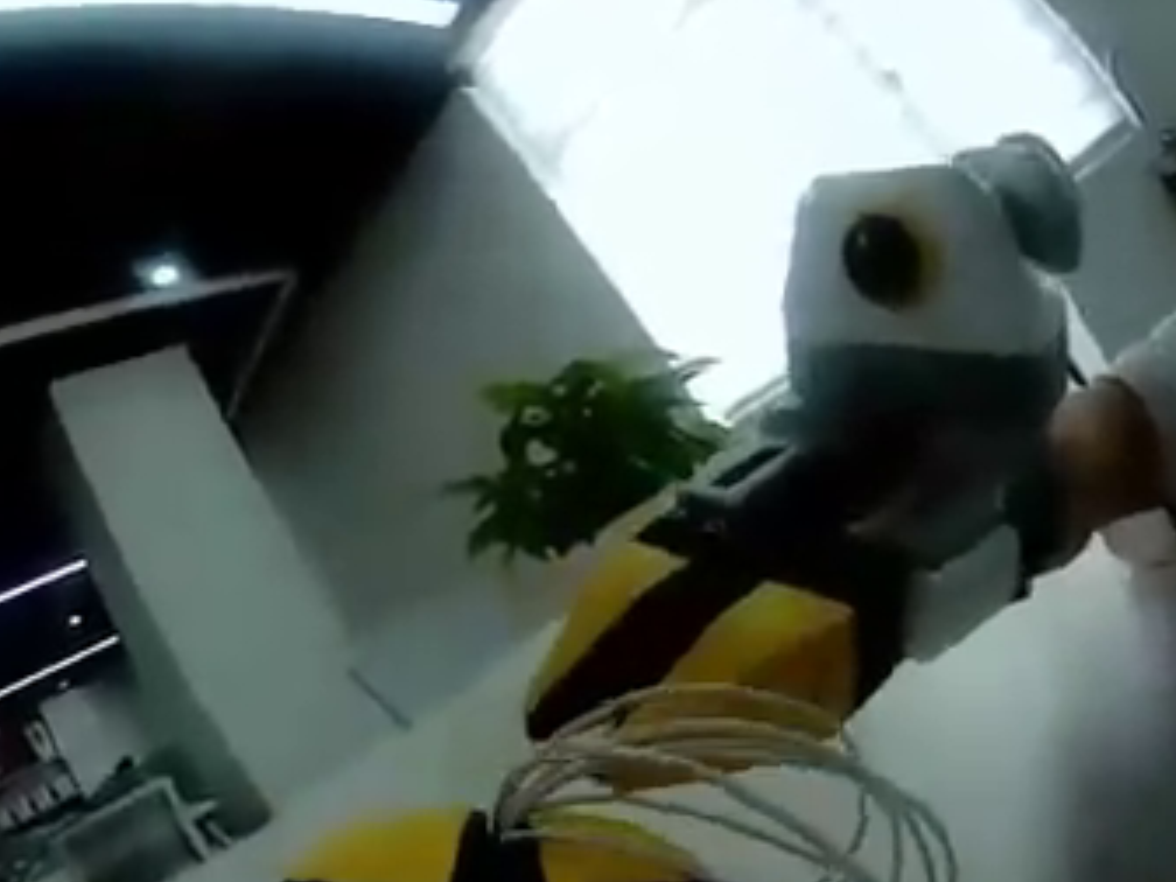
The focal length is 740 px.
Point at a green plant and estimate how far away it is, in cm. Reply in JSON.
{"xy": [603, 432], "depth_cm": 87.6}
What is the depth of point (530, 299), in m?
2.62
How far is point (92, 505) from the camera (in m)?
2.72
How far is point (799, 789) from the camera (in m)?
0.28
